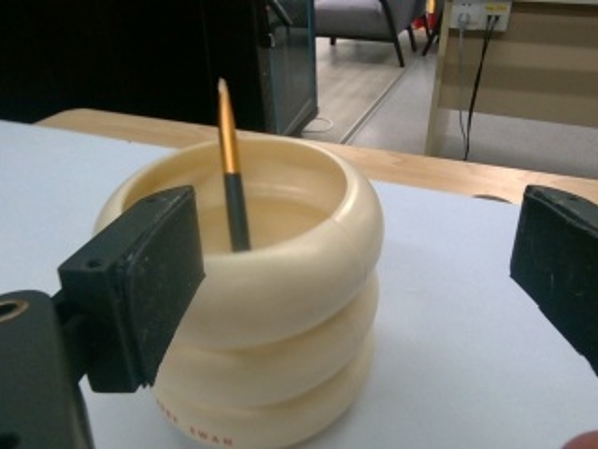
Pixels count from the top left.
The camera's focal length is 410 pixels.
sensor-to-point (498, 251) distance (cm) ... 25
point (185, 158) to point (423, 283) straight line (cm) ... 15
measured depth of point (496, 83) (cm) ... 127
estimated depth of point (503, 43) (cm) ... 121
